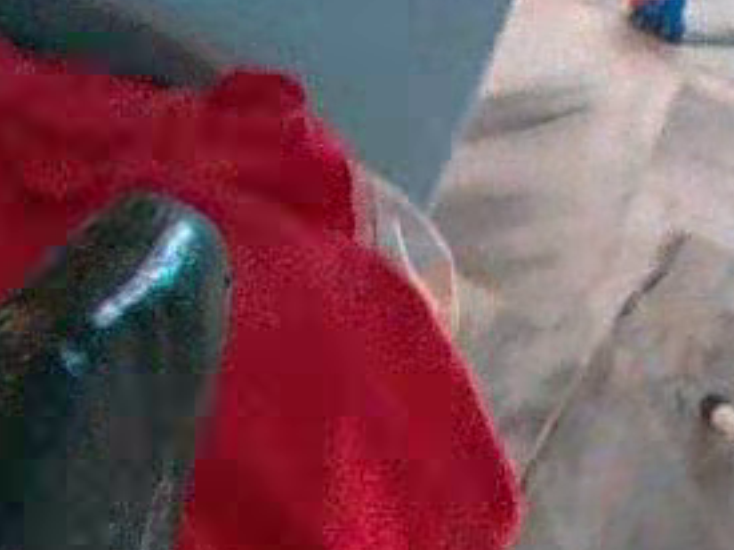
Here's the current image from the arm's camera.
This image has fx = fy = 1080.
Which one is closer to the lens, the surface at (x=452, y=407) or the surface at (x=577, y=372), in this image?
Answer:
the surface at (x=452, y=407)
how far between the surface at (x=452, y=407) and the surface at (x=260, y=537)
In mm, please.
Answer:
49 millimetres
What depth would a depth sensor at the camera report for the surface at (x=697, y=327)? In mm, please.
Answer:
1088 millimetres
Check if the surface at (x=49, y=78) is closer to camera than the surface at (x=260, y=537).
Answer:
no
Which lies at a shorter distance from the camera: the surface at (x=73, y=441) or the surface at (x=297, y=495)?
Answer:
the surface at (x=73, y=441)
